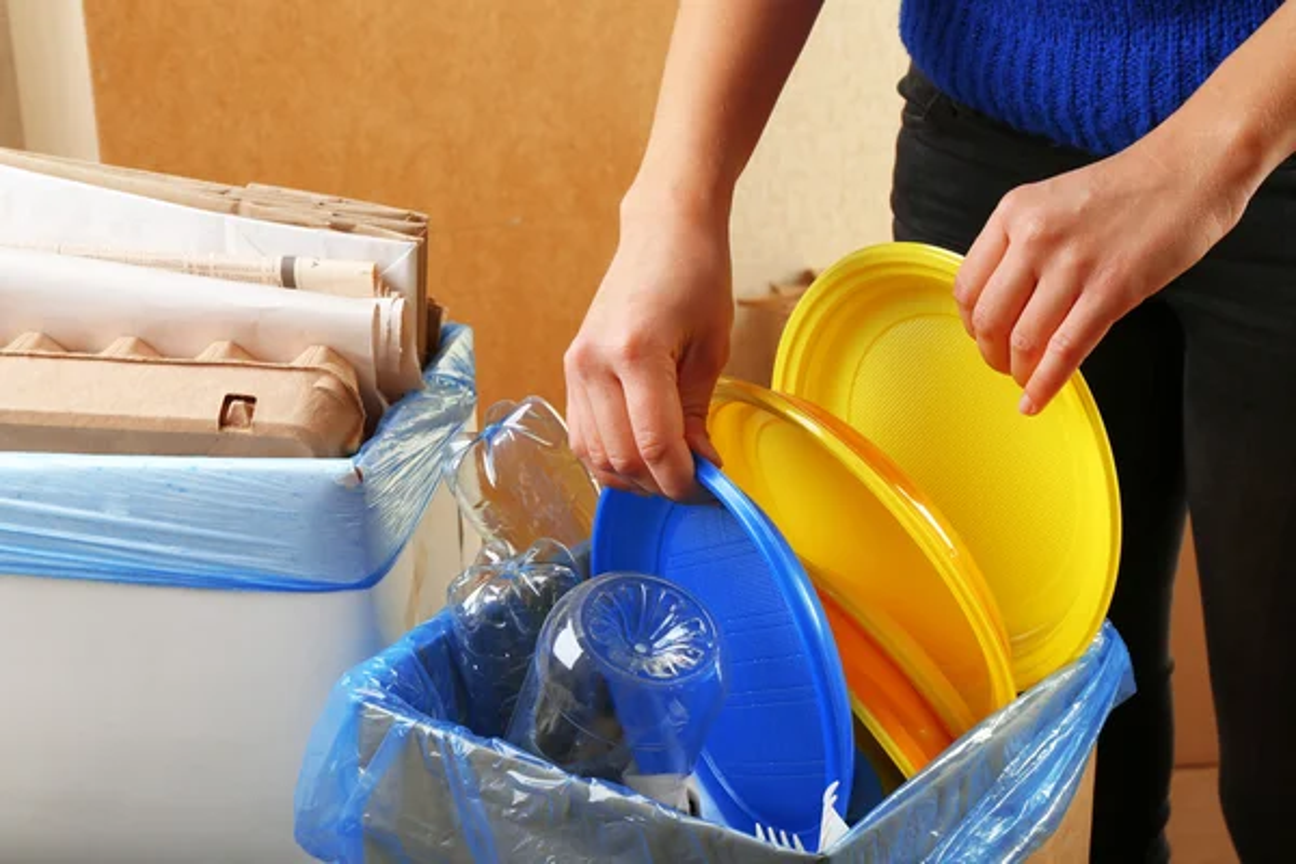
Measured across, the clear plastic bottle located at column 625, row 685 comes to eight centimetres.
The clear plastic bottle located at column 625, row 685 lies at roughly eighty-five centimetres from the camera.
